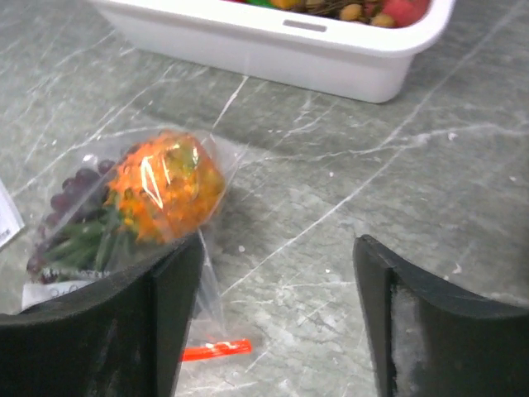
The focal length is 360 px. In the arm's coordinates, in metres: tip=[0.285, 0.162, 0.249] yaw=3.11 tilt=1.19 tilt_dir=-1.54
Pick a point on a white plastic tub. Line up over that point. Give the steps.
White plastic tub: pixel (215, 37)
Going straight down, the gripper lands at: (322, 286)
Error right in the image ≈ -0.099 m
Error up in the image ≈ 0.249 m
Image right, in the arm's axes = (cos(yaw), sin(yaw)) = (cos(3.11), sin(3.11)) = (-1.000, 0.032)
Image up, in the arm's axes = (-sin(yaw), cos(yaw)) = (-0.032, -1.000)
Move = error right × image right + error up × image up = -0.099 × (-1.000, 0.032) + 0.249 × (-0.032, -1.000) = (0.091, -0.252) m
New position = tip + move = (0.285, 0.162) + (0.091, -0.252) = (0.376, -0.090) m
Length of the move = √(0.091² + (-0.252)²) = 0.268 m
Lined up already (within 0.02 m)? 0.268 ≥ 0.02, so no
